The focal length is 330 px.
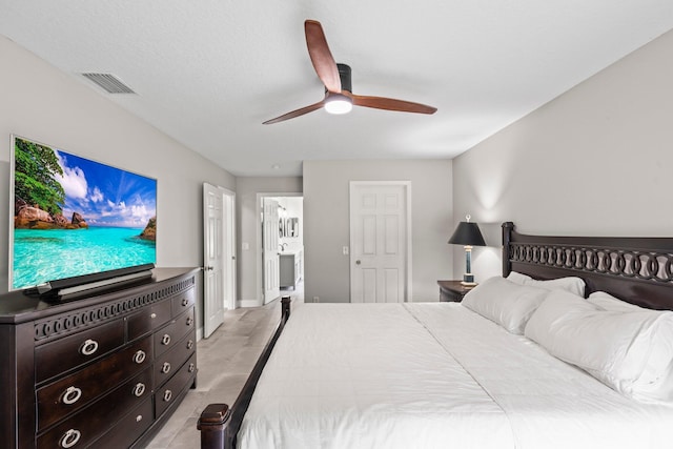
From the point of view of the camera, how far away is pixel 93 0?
143 cm

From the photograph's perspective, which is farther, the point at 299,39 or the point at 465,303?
the point at 465,303

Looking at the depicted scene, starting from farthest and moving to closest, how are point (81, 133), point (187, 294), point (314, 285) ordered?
point (314, 285) > point (187, 294) > point (81, 133)

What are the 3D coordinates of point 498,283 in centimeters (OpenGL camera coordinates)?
(131, -48, -263)

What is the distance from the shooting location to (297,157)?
4504mm

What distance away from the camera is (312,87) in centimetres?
235

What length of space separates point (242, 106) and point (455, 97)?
1715mm

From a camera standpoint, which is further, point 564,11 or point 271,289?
point 271,289

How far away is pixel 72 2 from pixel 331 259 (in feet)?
12.5

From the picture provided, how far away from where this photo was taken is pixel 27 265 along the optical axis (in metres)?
1.72

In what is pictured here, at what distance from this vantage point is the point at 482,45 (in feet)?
5.99

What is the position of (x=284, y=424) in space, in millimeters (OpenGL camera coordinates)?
(-194, -745, -1213)

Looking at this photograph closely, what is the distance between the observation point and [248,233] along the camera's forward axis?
5.91m

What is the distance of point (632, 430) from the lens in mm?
1207

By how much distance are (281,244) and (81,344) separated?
20.5 ft

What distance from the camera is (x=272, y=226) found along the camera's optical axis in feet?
21.1

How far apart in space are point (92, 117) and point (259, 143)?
5.51 ft

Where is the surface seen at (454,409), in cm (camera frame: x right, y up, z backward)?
(46, -71, -126)

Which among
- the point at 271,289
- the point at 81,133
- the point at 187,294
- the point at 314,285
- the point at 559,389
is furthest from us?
the point at 271,289

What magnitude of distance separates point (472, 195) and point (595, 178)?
1933 mm

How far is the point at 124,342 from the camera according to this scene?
190 centimetres

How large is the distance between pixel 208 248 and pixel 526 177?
3752 mm

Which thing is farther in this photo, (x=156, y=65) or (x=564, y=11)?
(x=156, y=65)
